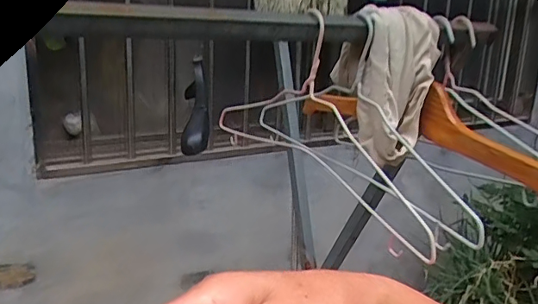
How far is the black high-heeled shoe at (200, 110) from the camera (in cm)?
97.6
